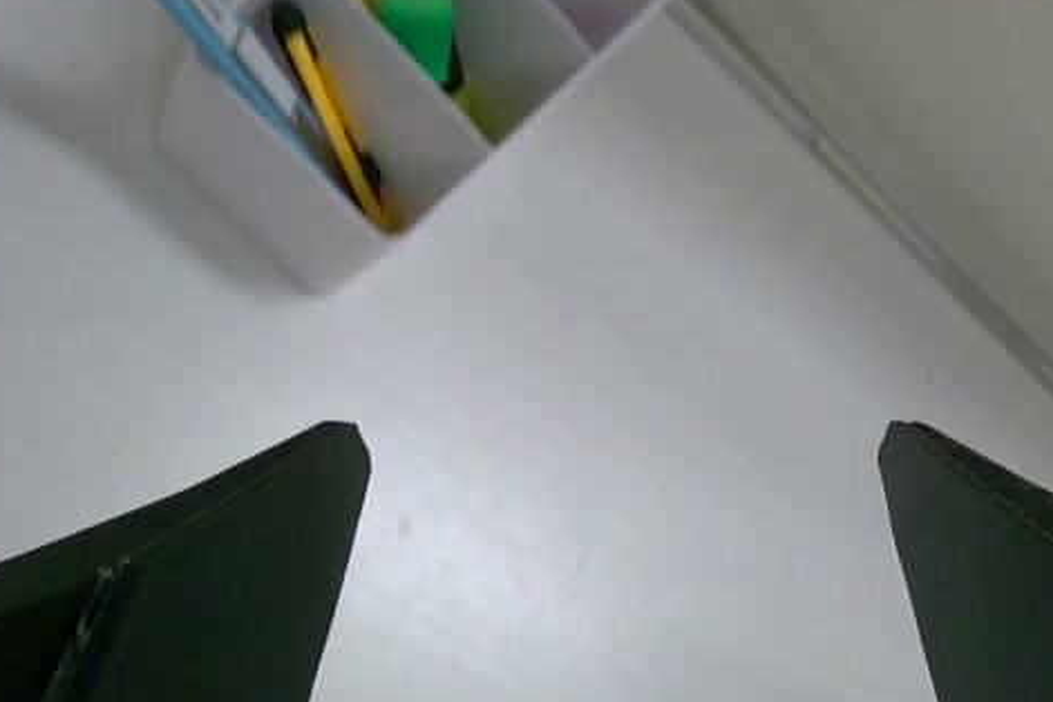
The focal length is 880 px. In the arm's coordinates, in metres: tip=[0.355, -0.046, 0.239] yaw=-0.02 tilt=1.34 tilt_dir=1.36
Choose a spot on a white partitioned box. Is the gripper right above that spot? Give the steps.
White partitioned box: at (530, 30)
Going straight down, the gripper lands at: (239, 573)
Gap right in the picture ≈ 0.045 m
Gap up in the picture ≈ 0.198 m
Picture right, in the arm's axes = (cos(yaw), sin(yaw)) = (cos(-0.02), sin(-0.02)) = (1.000, -0.020)
Picture up, in the arm's axes = (-sin(yaw), cos(yaw)) = (0.020, 1.000)
Move = gap right × picture right + gap up × picture up = 0.045 × (1.000, -0.020) + 0.198 × (0.020, 1.000) = (0.049, 0.197) m
New position = tip + move = (0.355, -0.046) + (0.049, 0.197) = (0.404, 0.151) m
Distance to move = √(0.049² + 0.197²) = 0.203 m
Lined up (within 0.02 m)? 0.203 ≥ 0.02, so no
